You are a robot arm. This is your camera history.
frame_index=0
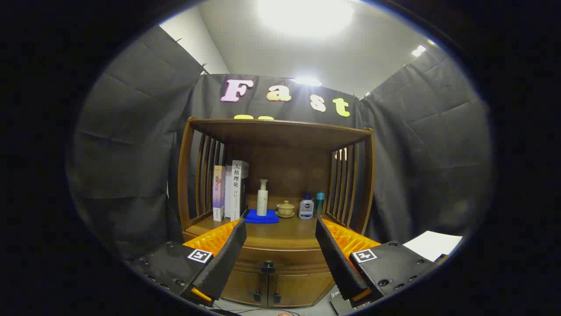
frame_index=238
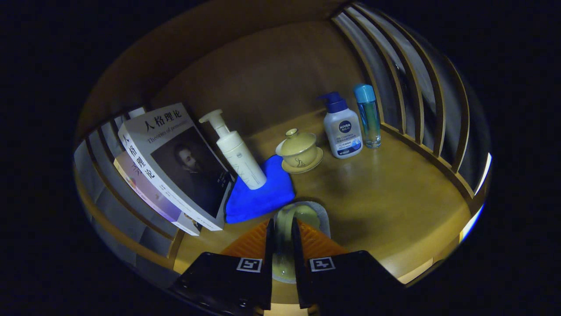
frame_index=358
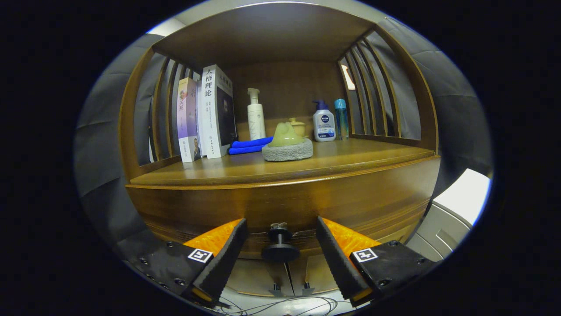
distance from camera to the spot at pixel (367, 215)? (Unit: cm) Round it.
The spot at pixel (367, 215) has a depth from the camera of 15 centimeters.
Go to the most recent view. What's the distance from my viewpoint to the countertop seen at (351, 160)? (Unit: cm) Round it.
Along the camera's viewing axis, the countertop seen at (351, 160) is 16 centimeters out.
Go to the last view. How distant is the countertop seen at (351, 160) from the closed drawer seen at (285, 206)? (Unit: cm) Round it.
The distance from the closed drawer seen at (285, 206) to the countertop seen at (351, 160) is 10 centimeters.
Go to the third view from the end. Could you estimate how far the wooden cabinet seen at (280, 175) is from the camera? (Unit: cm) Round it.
From the look of it, the wooden cabinet seen at (280, 175) is 69 centimeters from the camera.
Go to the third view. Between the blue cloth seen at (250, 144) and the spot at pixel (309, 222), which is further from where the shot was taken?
Of the spot at pixel (309, 222) and the blue cloth seen at (250, 144), the more distant from the viewpoint is the blue cloth seen at (250, 144).
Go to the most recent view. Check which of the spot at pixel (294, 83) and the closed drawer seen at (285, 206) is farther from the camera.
In terms of distance to the camera, between the spot at pixel (294, 83) and the closed drawer seen at (285, 206) the larger belongs to the spot at pixel (294, 83).
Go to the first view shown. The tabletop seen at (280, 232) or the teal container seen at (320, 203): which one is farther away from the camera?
Out of the tabletop seen at (280, 232) and the teal container seen at (320, 203), the one further from the camera is the teal container.
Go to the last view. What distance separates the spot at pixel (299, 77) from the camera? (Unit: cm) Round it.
The distance between the lens and the spot at pixel (299, 77) is 42 centimeters.
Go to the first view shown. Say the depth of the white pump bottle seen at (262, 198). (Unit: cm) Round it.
Seen from the camera, the white pump bottle seen at (262, 198) lies at a depth of 56 centimeters.
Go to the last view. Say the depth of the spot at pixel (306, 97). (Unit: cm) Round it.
The range from the camera to the spot at pixel (306, 97) is 44 centimeters.
